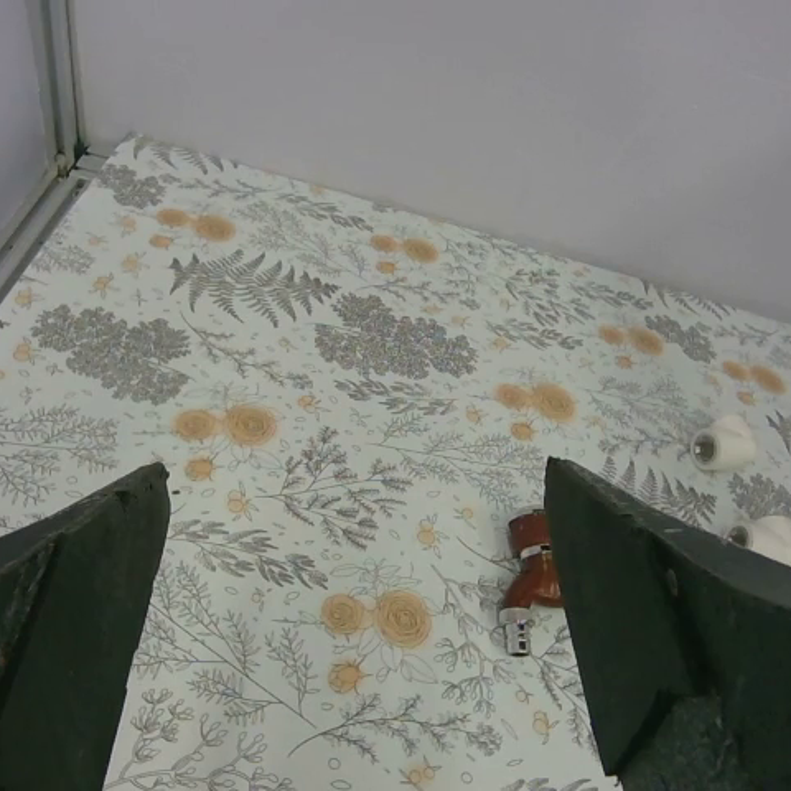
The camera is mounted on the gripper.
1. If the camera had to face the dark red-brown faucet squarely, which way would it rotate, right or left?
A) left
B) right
B
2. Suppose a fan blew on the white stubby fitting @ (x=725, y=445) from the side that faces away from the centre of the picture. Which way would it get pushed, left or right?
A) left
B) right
A
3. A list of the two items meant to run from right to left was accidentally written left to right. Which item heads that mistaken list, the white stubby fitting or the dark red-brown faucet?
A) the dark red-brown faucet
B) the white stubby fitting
A
